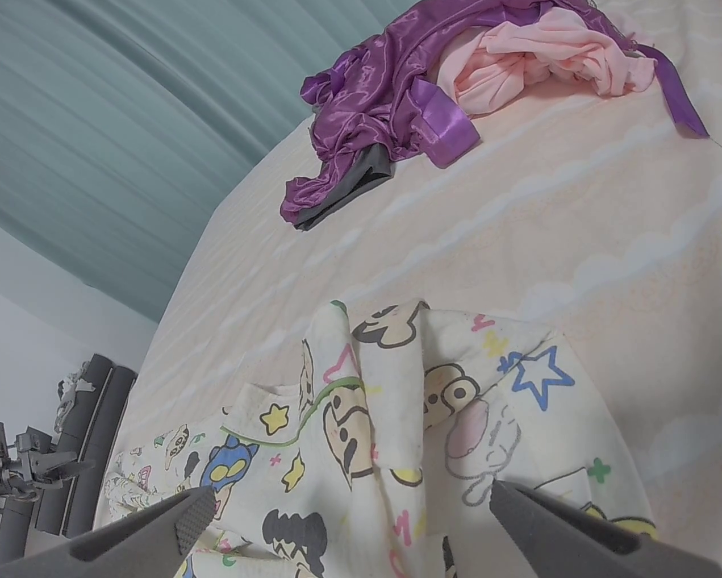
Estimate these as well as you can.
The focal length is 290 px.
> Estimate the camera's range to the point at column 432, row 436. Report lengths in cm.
11.8 centimetres
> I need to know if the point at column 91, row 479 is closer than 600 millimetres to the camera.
no
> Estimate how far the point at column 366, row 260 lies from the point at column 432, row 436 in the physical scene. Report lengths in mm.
150 millimetres
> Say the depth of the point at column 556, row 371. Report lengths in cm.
10.1 centimetres
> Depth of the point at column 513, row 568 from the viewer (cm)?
6.6 centimetres
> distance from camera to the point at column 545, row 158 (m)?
0.178 metres
